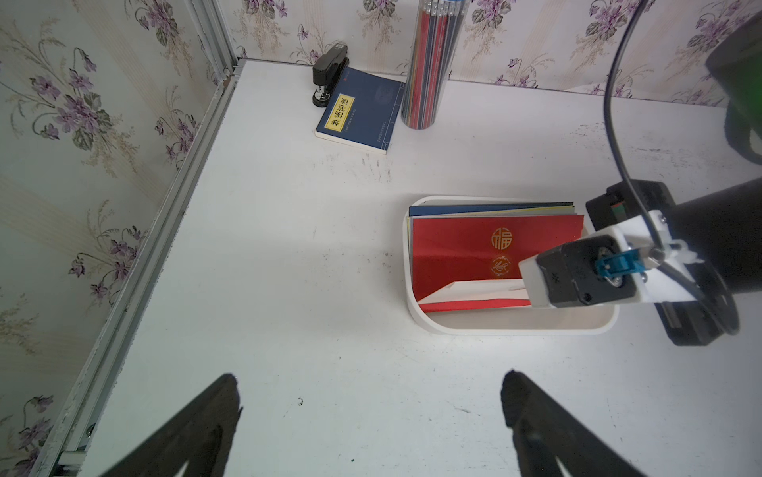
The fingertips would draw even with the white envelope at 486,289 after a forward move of 17.0 centimeters.
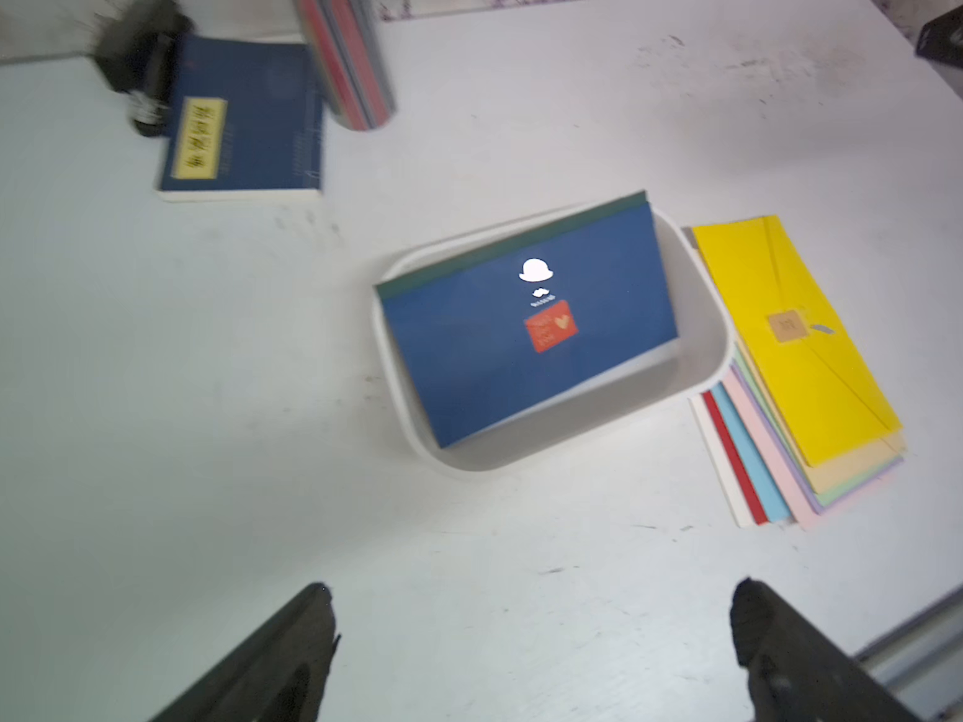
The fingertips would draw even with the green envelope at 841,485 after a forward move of 20.4 centimeters.
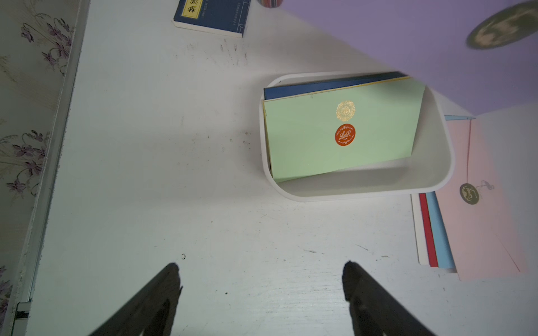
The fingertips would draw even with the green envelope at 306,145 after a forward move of 17.6 centimeters.
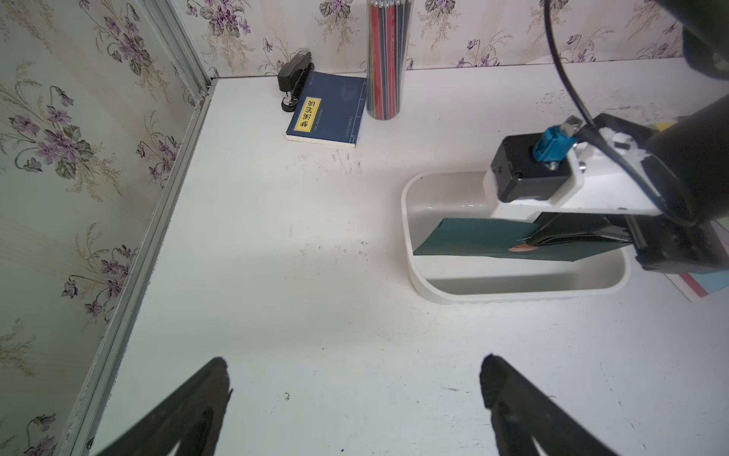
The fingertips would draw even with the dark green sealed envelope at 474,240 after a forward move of 19.6 centimeters.
